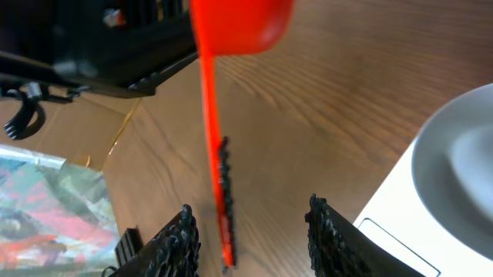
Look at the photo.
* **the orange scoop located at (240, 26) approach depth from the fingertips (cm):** 1.5
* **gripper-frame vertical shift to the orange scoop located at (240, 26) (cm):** up: 7.0
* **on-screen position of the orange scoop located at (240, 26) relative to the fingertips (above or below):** above
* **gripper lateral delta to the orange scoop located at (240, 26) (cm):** left: 0.1
